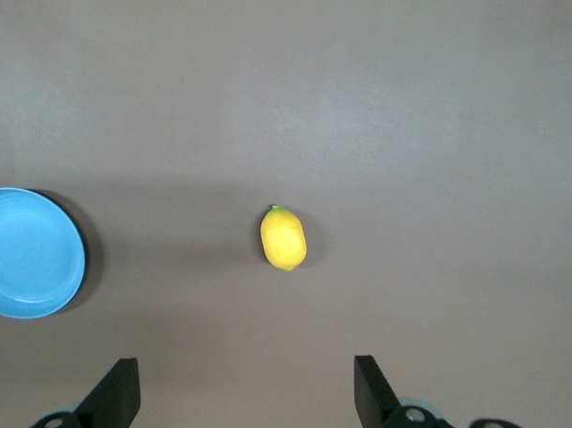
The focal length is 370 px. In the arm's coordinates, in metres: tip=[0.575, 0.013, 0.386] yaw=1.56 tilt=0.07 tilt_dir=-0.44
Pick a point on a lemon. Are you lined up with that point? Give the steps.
Lemon: pixel (283, 238)
Where the gripper would land: (268, 227)
Gap right in the image ≈ 0.020 m
Gap up in the image ≈ -0.013 m
Image right, in the arm's axes = (cos(yaw), sin(yaw)) = (cos(1.56), sin(1.56)) = (0.011, 1.000)
Image up, in the arm's axes = (-sin(yaw), cos(yaw)) = (-1.000, 0.011)
Move = gap right × image right + gap up × image up = 0.020 × (0.011, 1.000) + (-0.013) × (-1.000, 0.011) = (0.013, 0.020) m
New position = tip + move = (0.575, 0.013) + (0.013, 0.020) = (0.588, 0.033) m
Distance to move = √(0.013² + 0.020²) = 0.024 m
Lined up (within 0.02 m)? 0.024 ≥ 0.02, so no
